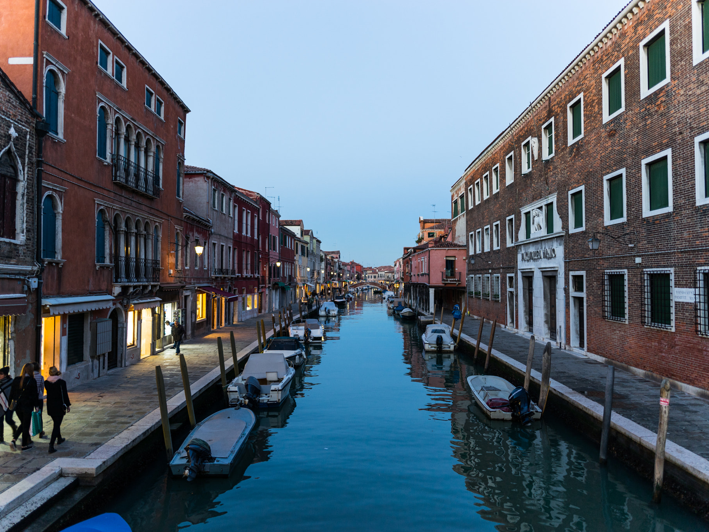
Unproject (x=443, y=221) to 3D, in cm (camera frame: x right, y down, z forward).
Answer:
(1286, -637, 6960)

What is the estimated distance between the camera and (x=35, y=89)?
454 inches

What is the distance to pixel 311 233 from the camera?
71.3 meters

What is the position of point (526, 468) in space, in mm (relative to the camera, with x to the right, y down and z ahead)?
(3507, 4138, 9841)

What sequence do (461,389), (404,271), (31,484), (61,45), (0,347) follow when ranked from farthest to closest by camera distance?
(404,271) → (461,389) → (61,45) → (0,347) → (31,484)

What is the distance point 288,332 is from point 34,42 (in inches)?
857

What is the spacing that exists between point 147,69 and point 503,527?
1910 centimetres

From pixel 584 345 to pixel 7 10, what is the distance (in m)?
20.8

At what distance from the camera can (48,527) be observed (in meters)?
6.21

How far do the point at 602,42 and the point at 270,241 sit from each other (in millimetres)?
32119

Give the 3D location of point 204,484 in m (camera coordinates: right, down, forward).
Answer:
(-2.80, 4.08, 8.91)

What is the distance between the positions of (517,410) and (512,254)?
15.0m

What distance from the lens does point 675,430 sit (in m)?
8.94

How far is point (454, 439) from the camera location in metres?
11.9

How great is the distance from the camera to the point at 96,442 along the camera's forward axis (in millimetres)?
8571

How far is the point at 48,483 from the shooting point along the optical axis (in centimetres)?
698

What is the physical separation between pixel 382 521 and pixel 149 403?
662cm

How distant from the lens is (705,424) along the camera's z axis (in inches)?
366

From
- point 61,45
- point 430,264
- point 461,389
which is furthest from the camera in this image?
point 430,264

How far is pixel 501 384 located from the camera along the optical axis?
14529 mm

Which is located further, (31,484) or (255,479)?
(255,479)

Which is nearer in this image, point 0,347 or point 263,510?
point 263,510
